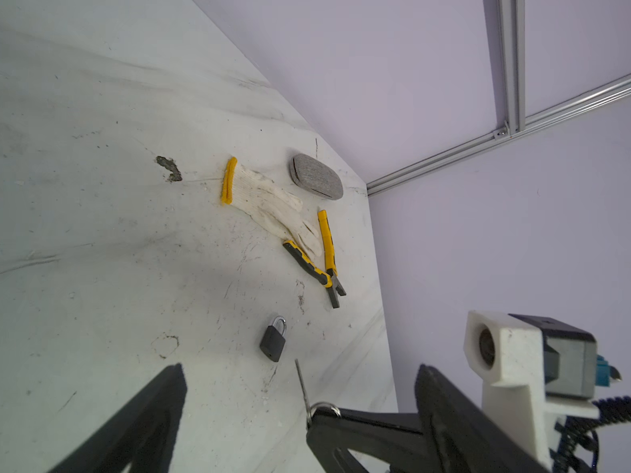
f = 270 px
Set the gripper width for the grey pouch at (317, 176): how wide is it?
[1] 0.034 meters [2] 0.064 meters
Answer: [2] 0.064 meters
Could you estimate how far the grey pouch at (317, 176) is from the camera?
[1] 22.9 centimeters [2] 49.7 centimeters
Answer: [2] 49.7 centimeters
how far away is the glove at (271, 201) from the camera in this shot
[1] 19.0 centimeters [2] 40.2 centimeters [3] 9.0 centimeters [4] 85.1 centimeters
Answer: [2] 40.2 centimeters
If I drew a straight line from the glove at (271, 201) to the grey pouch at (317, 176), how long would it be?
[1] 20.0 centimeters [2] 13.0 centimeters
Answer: [2] 13.0 centimeters
